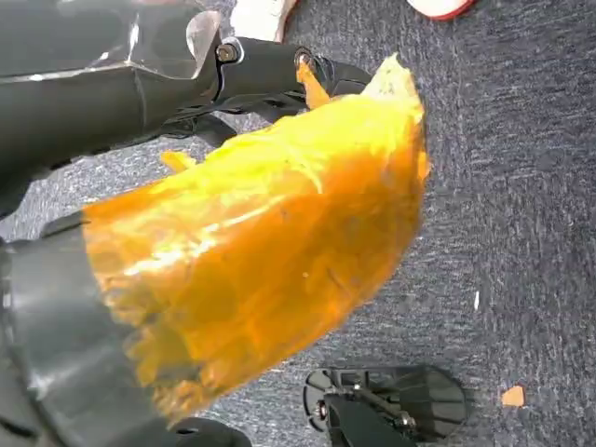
Looking through the camera, the point at [52, 196] is about 95.0 cm away.
Looking at the point at [299, 33] and the point at [519, 150], the camera sits closer to the point at [519, 150].
From the point at [299, 33] to the point at [519, 150] it is 40.5 cm.
